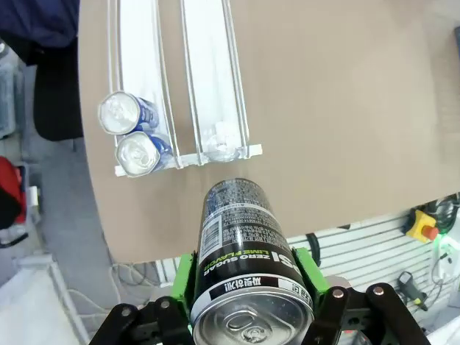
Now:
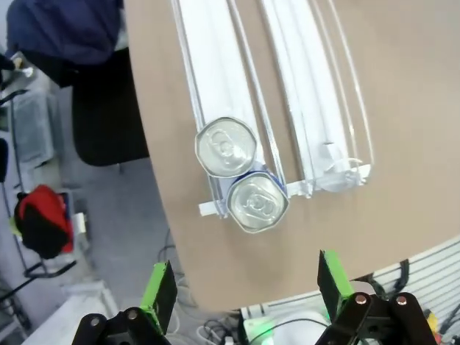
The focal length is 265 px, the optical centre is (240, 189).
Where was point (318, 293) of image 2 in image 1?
hidden
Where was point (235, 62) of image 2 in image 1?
[154, 54]
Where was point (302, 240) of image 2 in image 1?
[198, 202]
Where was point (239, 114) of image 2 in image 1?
[150, 96]
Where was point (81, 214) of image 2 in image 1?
[35, 187]
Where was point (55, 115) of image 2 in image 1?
[20, 91]
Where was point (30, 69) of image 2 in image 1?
[2, 45]
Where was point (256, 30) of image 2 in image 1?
[175, 28]
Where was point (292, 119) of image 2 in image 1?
[194, 101]
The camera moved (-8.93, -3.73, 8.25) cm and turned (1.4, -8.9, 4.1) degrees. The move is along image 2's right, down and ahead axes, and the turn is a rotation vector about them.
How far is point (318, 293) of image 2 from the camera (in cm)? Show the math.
Same point in image 1: hidden, so can't triangulate
Depth ~ 52.8 cm
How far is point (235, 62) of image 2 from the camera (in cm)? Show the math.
Same point in image 1: (154, 54)
Lens distortion: too large to triangulate
Depth ~ 32.9 cm
